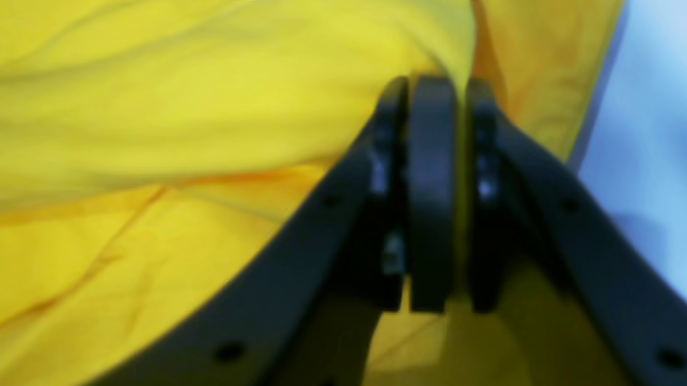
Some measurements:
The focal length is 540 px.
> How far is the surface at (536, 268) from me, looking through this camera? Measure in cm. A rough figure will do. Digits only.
8
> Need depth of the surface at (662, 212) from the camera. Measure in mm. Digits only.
171
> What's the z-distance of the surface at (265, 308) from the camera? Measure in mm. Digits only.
69
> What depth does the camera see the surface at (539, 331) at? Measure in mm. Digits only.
79
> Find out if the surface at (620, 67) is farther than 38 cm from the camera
no
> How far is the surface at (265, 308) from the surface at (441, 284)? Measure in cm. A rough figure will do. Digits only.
4
